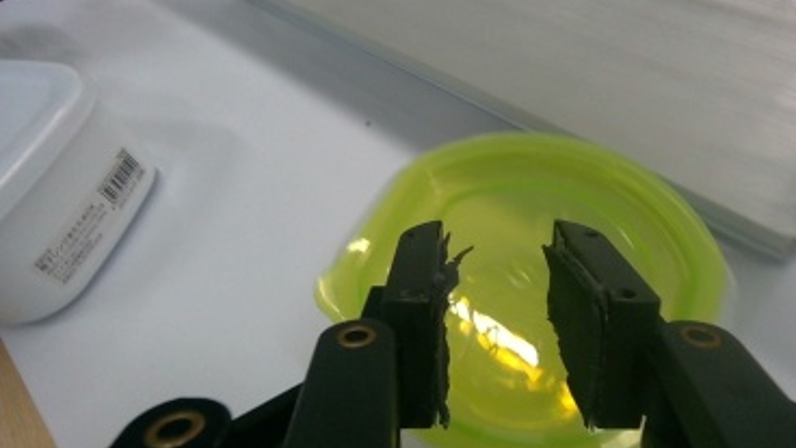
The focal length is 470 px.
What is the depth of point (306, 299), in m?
0.209
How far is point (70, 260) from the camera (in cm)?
20.9
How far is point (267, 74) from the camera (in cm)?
29.9
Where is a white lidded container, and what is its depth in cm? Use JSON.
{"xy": [52, 178], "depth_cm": 19.5}
